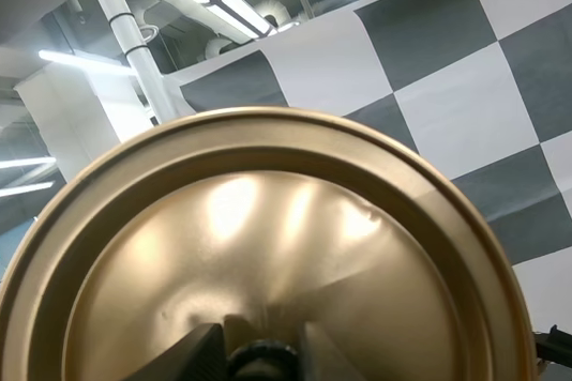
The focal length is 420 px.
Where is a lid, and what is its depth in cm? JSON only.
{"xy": [254, 219], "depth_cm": 14.9}
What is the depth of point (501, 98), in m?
0.589
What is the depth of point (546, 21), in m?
0.557
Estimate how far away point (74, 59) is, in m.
3.860
